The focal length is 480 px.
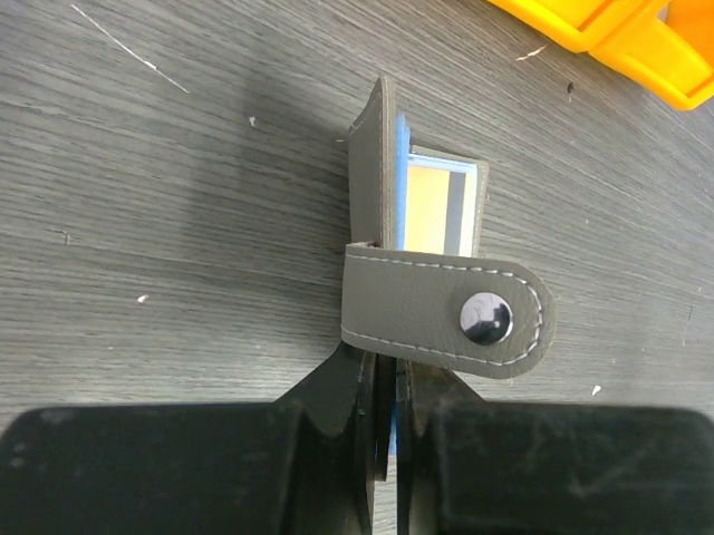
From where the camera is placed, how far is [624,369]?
14.21 inches

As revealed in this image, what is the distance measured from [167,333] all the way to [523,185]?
0.19m

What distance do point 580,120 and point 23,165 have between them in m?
0.27

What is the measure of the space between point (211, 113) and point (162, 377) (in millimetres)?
94

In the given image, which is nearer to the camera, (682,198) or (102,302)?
(102,302)

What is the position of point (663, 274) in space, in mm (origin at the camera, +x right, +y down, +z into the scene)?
(249, 6, 371)

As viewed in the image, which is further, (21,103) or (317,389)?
(21,103)

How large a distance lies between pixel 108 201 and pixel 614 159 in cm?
29.4

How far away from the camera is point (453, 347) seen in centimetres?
8.8

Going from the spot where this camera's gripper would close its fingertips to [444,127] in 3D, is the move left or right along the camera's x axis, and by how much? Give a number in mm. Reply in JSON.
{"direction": "right", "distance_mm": 34}

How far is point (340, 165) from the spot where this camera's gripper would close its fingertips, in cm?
8.0

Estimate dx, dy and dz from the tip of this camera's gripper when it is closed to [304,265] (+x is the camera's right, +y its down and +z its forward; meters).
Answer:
(-0.029, -0.019, 0.049)

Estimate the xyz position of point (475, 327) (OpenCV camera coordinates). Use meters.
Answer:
(0.021, 0.011, 0.084)

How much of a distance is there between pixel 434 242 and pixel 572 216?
12.1cm

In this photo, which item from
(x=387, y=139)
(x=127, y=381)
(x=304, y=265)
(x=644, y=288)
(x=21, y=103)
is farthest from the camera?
(x=644, y=288)

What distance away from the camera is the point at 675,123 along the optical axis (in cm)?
34.3

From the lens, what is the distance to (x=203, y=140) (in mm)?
170

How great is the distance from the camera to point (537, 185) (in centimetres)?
26.8

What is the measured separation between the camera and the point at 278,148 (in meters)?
0.18

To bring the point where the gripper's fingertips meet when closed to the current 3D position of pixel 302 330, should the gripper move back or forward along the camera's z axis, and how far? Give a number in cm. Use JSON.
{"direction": "forward", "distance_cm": 5.4}

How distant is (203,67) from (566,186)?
0.705ft

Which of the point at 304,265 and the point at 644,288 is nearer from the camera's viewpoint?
the point at 304,265

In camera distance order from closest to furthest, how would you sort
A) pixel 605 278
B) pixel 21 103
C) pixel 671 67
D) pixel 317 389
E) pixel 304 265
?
1. pixel 317 389
2. pixel 21 103
3. pixel 304 265
4. pixel 671 67
5. pixel 605 278

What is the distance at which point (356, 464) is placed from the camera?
79 mm

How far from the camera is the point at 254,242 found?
0.19 m

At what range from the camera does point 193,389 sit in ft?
0.60

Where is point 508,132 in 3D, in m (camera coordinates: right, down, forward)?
(0.080, -0.071, 0.248)
